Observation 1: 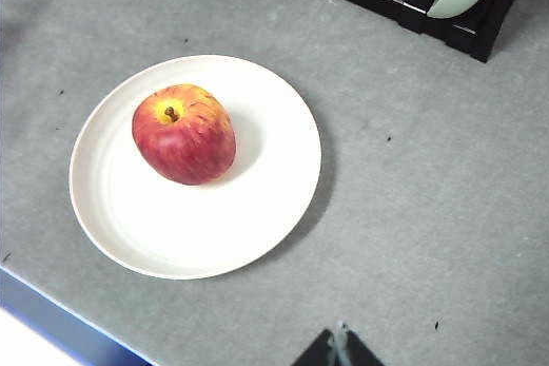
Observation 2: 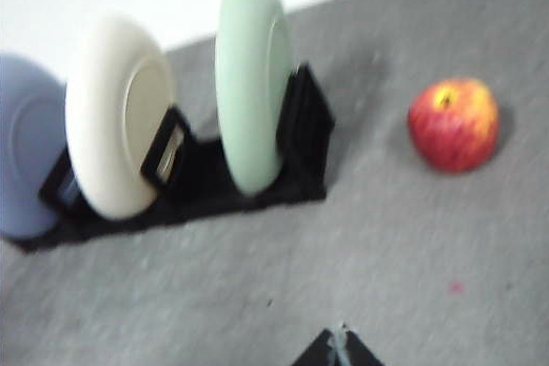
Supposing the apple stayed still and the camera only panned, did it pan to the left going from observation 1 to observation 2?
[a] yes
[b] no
[a] yes
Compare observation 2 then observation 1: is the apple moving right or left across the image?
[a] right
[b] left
[b] left
